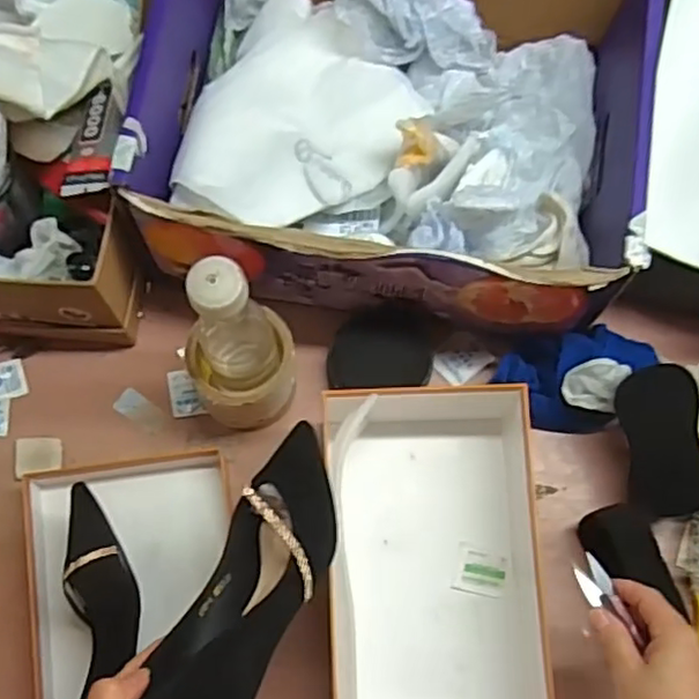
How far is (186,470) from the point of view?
2.019ft

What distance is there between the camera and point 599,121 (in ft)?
2.33

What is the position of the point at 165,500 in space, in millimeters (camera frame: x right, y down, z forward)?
(-160, 137, 612)

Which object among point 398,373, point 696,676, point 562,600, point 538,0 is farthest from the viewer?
point 538,0

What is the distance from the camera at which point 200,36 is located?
0.72m

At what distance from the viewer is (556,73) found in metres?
0.75

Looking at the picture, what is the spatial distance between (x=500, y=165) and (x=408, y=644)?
1.439 feet

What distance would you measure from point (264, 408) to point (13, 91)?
12.14 inches

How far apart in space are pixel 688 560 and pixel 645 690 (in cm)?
21.0

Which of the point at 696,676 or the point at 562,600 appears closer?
the point at 696,676

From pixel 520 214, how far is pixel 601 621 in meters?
0.35

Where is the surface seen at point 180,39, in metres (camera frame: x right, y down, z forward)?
(-0.142, -0.245, 0.678)

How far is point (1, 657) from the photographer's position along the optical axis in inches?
22.77

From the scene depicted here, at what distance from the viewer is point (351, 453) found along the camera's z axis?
0.64 metres

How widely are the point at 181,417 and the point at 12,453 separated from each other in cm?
15.6

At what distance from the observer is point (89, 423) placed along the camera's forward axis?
660 mm

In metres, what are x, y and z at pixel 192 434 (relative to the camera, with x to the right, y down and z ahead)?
(-0.145, 0.086, 0.660)

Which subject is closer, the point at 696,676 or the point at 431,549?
the point at 696,676

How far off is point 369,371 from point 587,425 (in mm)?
204

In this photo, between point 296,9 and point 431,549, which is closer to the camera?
point 431,549

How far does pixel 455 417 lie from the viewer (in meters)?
0.65

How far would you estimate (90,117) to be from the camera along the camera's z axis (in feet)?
2.23

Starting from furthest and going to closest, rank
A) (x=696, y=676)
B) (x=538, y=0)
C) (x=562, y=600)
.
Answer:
1. (x=538, y=0)
2. (x=562, y=600)
3. (x=696, y=676)
